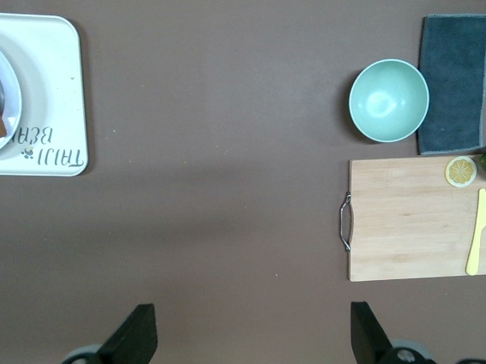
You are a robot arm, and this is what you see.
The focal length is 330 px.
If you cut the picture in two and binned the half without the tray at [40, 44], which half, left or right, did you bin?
Right
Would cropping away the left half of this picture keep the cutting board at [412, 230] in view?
Yes
